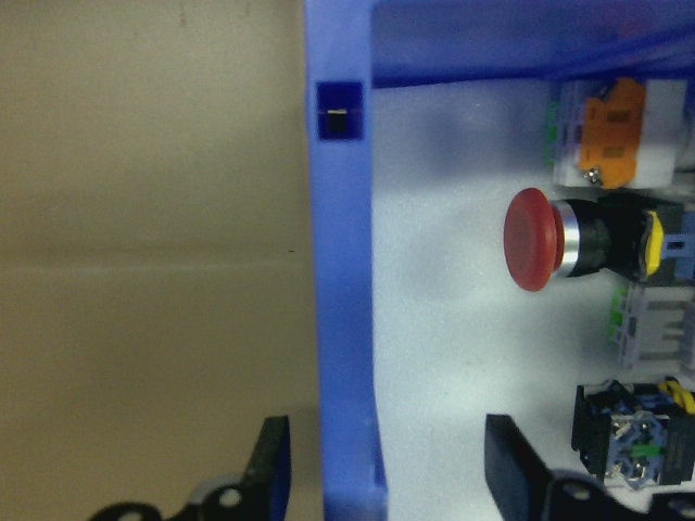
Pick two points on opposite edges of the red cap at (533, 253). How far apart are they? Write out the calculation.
True size ≈ 3.8 cm
Edge pixels: (533, 188), (533, 290)
Apparent size = 290 − 188 = 102 px
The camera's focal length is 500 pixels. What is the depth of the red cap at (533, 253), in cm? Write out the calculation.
Depth = focal length × true size ÷ apparent size = 500 × 3.8 ÷ 102 = 18.6 cm
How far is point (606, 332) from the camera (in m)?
0.224
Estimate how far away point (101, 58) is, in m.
0.208
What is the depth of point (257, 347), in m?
0.236
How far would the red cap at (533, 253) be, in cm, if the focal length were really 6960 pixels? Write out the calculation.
Depth = focal length × true size ÷ apparent size = 6960 × 3.8 ÷ 102 = 259.3 cm
